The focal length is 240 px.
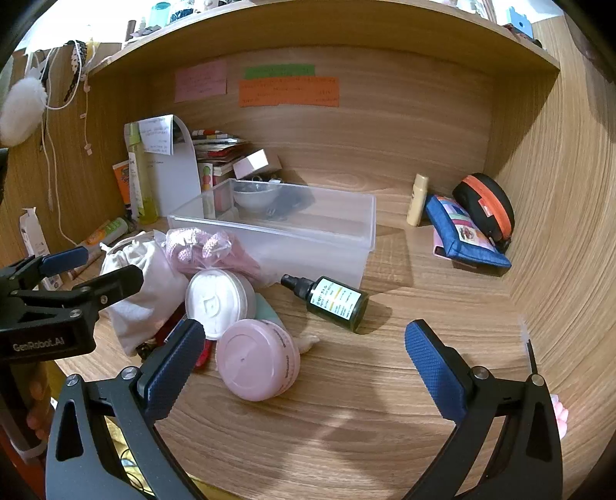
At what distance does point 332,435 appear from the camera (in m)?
0.139

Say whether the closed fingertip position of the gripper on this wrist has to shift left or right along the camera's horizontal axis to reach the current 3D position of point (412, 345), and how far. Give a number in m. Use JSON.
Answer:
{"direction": "right", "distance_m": 0.049}

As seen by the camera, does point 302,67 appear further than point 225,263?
Yes

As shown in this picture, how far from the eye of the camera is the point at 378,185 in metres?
0.452

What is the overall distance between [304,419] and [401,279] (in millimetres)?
216

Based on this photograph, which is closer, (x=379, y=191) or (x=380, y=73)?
(x=380, y=73)

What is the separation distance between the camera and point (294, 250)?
0.824 feet

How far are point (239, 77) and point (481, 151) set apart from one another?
0.518 meters

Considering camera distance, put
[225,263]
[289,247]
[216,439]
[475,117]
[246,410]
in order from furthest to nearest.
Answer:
[475,117] > [289,247] > [225,263] > [246,410] > [216,439]

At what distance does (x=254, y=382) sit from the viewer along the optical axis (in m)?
0.142

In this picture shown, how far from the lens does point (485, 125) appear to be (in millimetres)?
315

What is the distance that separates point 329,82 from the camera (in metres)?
0.360

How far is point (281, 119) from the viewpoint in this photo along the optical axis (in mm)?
420

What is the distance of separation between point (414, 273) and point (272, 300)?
19.7cm

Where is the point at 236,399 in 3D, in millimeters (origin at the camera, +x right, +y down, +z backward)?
(-55, 117, -162)

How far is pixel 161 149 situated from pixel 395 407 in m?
0.476

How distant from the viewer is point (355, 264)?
0.787 ft

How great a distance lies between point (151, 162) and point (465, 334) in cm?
60.0

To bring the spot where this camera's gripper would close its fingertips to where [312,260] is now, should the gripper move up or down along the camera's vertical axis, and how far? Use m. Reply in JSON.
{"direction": "up", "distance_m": 0.032}

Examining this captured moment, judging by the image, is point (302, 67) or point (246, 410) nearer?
point (246, 410)

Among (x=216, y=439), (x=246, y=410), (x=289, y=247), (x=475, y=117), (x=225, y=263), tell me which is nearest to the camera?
(x=216, y=439)

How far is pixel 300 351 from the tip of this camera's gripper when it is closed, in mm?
81

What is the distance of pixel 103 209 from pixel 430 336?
585 mm

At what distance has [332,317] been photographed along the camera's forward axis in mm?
220

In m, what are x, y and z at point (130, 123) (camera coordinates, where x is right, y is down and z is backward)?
(-0.332, -0.254, -0.311)

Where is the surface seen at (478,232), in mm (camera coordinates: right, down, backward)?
(269, -37, -295)

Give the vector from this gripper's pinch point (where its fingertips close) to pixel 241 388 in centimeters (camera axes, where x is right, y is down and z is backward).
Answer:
(-4.5, 5.7, -1.6)
